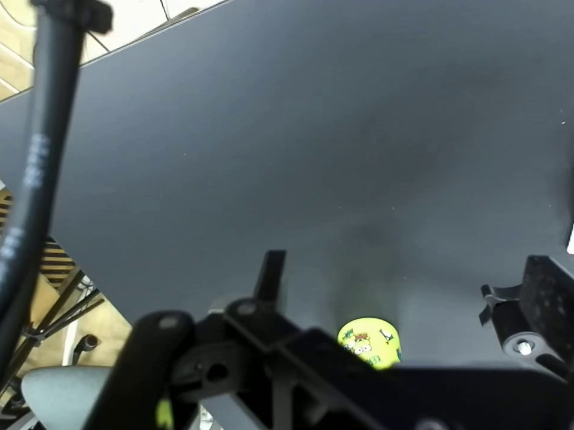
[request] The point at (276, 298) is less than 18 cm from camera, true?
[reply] Yes.
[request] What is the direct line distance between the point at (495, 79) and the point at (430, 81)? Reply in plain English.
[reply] The straight-line distance between the point at (495, 79) and the point at (430, 81) is 6.0 cm.
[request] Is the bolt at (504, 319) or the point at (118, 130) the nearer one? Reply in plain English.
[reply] Measured from the camera, the closer of the bolt at (504, 319) and the point at (118, 130) is the bolt at (504, 319).
